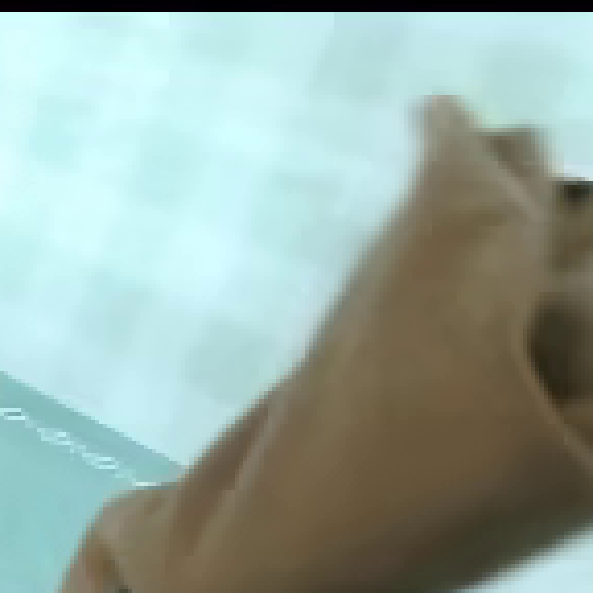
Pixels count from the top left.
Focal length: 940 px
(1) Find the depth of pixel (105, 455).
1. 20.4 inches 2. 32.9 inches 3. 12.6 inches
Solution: 1
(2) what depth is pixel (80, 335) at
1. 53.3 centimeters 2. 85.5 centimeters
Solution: 1
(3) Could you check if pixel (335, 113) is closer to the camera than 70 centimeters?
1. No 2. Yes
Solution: 2
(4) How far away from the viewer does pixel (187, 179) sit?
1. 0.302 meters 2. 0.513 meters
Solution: 2
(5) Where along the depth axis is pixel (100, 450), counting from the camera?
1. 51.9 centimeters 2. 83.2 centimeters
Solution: 1
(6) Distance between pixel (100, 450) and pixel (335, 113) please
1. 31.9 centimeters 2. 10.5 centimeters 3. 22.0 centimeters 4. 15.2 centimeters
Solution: 3
